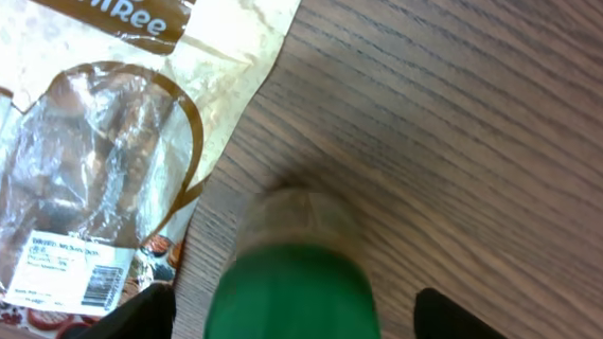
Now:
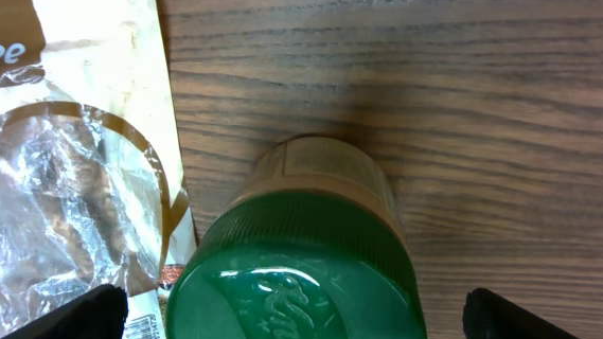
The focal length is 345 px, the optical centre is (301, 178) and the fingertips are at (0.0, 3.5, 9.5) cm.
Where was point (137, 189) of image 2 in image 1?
[171, 165]
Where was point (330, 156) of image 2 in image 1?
[339, 220]
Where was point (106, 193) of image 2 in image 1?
[141, 154]
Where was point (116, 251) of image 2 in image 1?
[123, 204]
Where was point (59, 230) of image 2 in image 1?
[93, 166]
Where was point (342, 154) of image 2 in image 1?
[345, 221]
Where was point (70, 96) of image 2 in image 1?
[175, 78]
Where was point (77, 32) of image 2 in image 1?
[212, 40]
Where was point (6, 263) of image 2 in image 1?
[24, 168]
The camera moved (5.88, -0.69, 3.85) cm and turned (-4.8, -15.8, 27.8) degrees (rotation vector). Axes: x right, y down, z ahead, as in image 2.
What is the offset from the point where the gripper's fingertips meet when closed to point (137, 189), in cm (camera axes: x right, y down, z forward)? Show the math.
Match in image 1: (171, 165)
Lens distortion: small
Without the rotation = (171, 165) rotated by (4.8, 15.8, -27.8) degrees = (270, 175)
Parallax in x = 270 − 137 = 133 px
Pixels from centre = 270 − 301 = -31 px
Depth = (focal length × move right − pixels from centre × move ahead) / parallax = (345 × 5.88 − (-31) × 3.85) / 133 = (2028.6 − (-119.35)) / 133 = 2147.95 / 133 = 16.1 cm
Right of the camera = (x − centre x) × depth / focal length = (137 − 301) × 16.1 / 345 = -7.7 cm
Down from the camera = (y − centre y) × depth / focal length = (189 − 178) × 16.1 / 345 = 0.5 cm
From the fingertips = (right, down, depth) − fingertips = (-7.7, 0.5, 16.1) − (0.0, 3.5, 9.5) = (-7.7, -3.0, 6.6) cm
Between the fingers? no
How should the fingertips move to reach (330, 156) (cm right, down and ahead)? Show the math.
Match in image 1: (339, 220)
Lens distortion: small
Without the rotation = (339, 220) rotated by (4.8, 15.8, -27.8) degrees = (447, 146)
Parallax in x = 447 − 330 = 117 px
Pixels from centre = 447 − 301 = 146 px
Depth = (focal length × move right − pixels from centre × move ahead) / parallax = (345 × 5.88 − 146 × 3.85) / 117 = (2028.6 − 562.1) / 117 = 1466.5 / 117 = 12.5 cm
Right of the camera = (x − centre x) × depth / focal length = (330 − 301) × 12.5 / 345 = 1.1 cm
Down from the camera = (y − centre y) × depth / focal length = (156 − 178) × 12.5 / 345 = -0.8 cm
From the fingertips = (right, down, depth) − fingertips = (1.1, -0.8, 12.5) − (0.0, 3.5, 9.5) = (1.1, -4.3, 3.0) cm
Between the fingers? no
